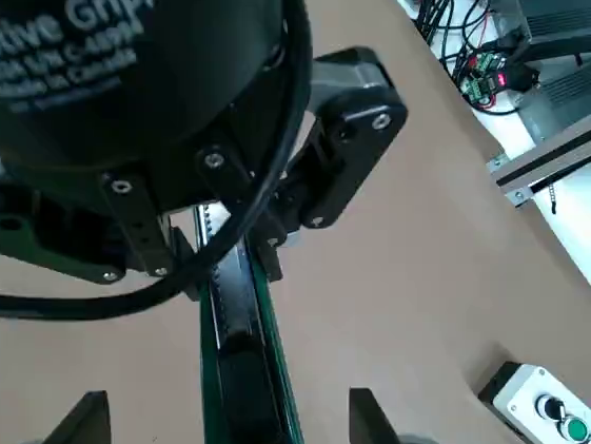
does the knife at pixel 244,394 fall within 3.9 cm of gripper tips yes
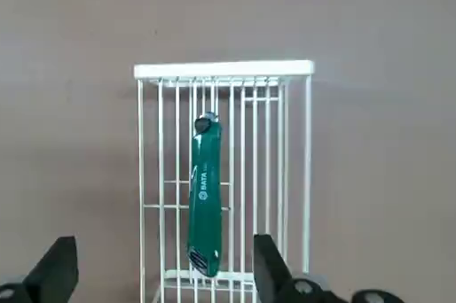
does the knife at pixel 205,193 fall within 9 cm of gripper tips no
